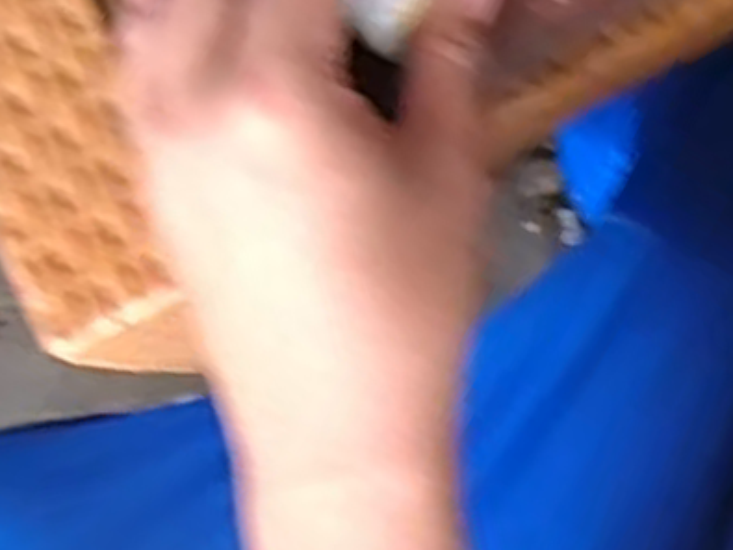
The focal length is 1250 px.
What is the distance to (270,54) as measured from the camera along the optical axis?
0.310 metres

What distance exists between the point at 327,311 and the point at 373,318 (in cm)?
1.1

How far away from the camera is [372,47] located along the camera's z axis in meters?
0.355

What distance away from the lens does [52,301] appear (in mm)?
415

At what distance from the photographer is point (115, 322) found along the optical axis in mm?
414

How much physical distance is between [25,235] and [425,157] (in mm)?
154

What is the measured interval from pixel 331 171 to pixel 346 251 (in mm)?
20

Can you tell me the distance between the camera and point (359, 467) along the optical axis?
31.5 centimetres

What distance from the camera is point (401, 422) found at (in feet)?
1.036

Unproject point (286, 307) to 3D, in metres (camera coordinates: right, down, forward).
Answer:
(-0.019, 0.008, 0.317)

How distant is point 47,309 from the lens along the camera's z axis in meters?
0.416

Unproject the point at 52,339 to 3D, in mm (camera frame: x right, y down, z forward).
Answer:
(-98, 19, 415)

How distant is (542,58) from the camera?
0.400 meters

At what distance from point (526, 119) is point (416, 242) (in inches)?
4.10

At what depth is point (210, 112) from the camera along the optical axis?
0.316 metres

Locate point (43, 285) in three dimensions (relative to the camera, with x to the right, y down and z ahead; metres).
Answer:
(-0.102, 0.002, 0.417)

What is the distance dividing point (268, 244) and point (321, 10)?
6.2cm

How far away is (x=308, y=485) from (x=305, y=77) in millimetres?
100
